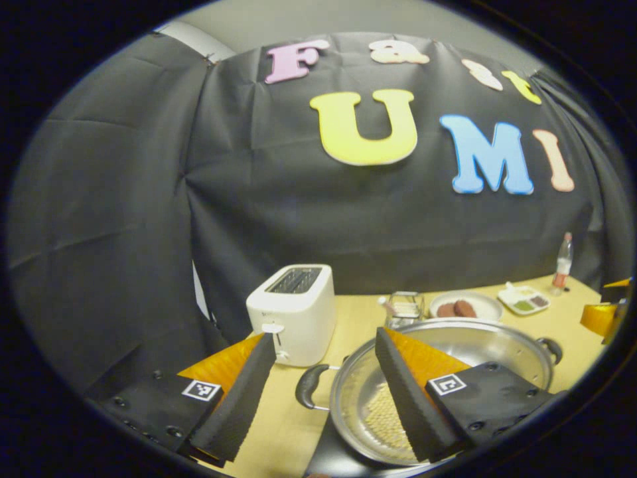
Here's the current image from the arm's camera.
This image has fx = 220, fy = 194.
In camera coordinates, the point at 292,205 has a depth of 662 mm.
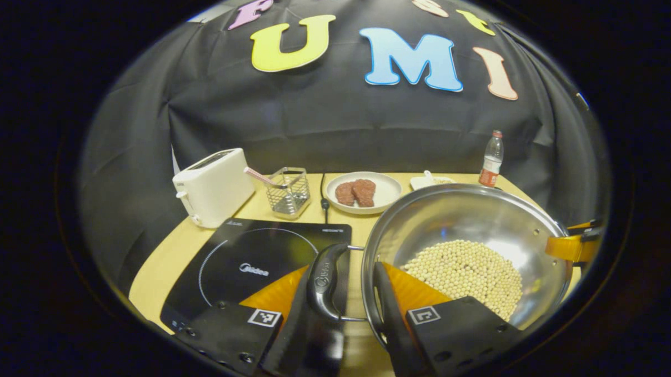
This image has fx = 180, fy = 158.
In camera coordinates, the point at 228,91 has a depth of 513 mm.
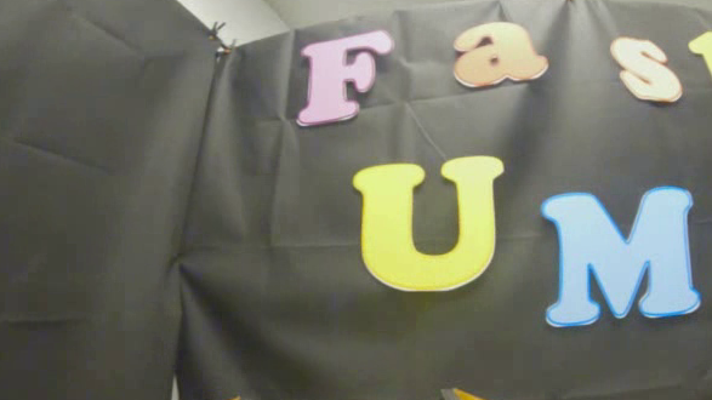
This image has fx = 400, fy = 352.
In camera coordinates, the point at 279,182 has a depth of 1067 mm.
